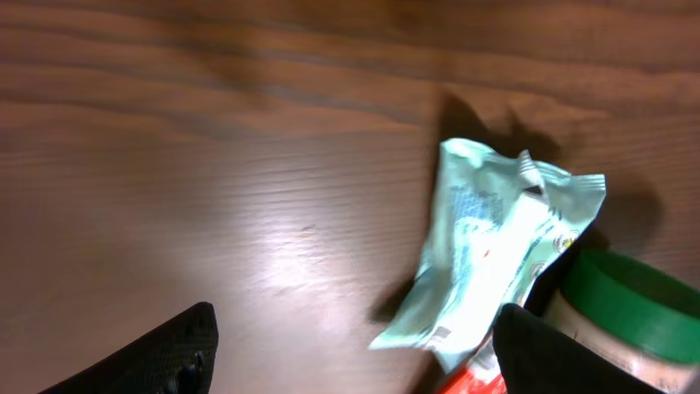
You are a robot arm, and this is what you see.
Operator: If the screen darkens row by row starting at the bottom, which of the green-and-white packet seen at (516,208) or the green-lidded jar goes dark first?
Robot: the green-lidded jar
Operator: Pushed sideways the short way to the frame's border, which border does the green-and-white packet seen at (516,208) hit, right or left?
Robot: right
Operator: If the green-and-white packet seen at (516,208) were pushed sideways until it fit snugly against the green-lidded jar, which way would it travel in the photo, right or left?
Robot: right
